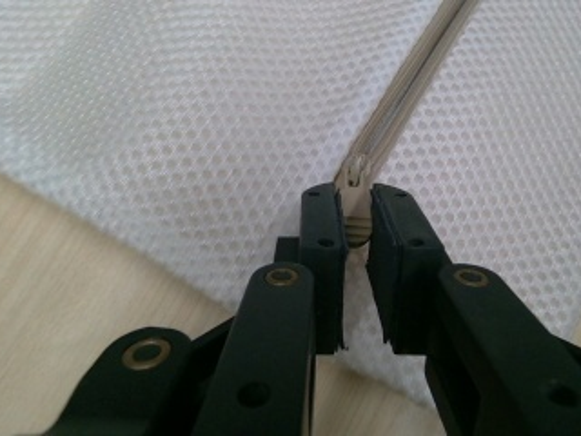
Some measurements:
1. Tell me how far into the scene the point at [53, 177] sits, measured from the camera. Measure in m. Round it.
0.13 m.
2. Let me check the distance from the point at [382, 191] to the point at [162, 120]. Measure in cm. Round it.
8 cm.
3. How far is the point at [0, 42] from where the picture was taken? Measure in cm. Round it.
14 cm.
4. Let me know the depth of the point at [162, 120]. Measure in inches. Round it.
5 in.
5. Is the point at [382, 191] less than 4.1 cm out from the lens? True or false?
False.
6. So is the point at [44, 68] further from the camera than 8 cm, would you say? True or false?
True.
